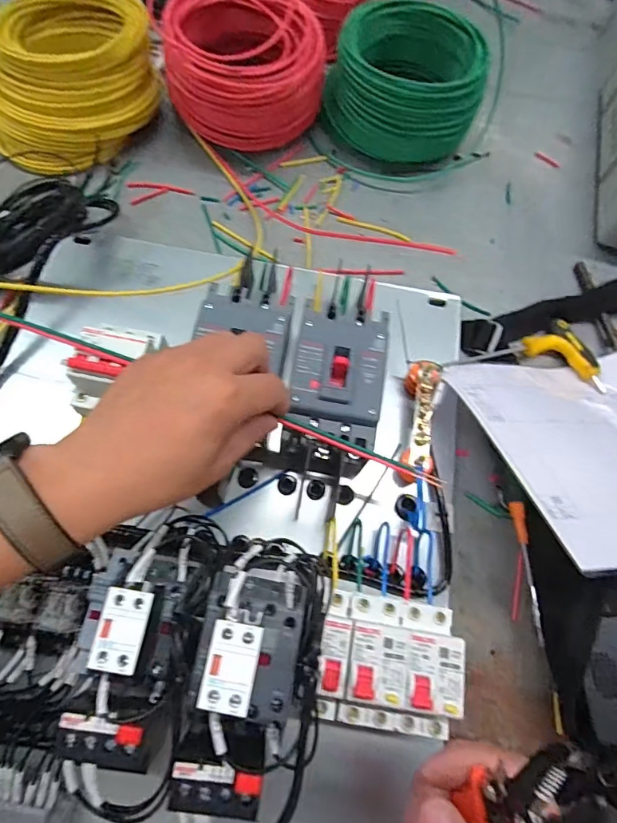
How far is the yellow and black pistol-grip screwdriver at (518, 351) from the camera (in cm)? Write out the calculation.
Opposite edges: (445, 364), (606, 391)
True size across the view ~ 16.2 cm
Size in pixels = sqrt((606 - 445)**2 + (391 - 364)**2) = 163 px
Focal length ~ 450 px
Depth = focal length * true size / size in pixels = 450 * 16.2 / 163 = 44.7 cm
